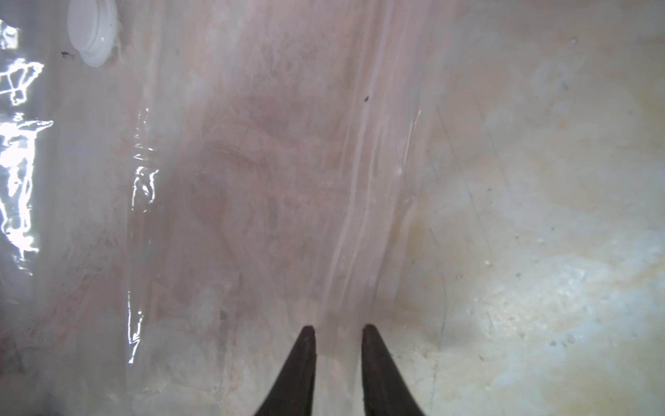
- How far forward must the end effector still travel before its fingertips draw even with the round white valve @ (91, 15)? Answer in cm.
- ~16.5 cm
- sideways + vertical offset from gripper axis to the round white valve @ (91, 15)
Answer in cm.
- 19.2 cm left, then 13.1 cm up
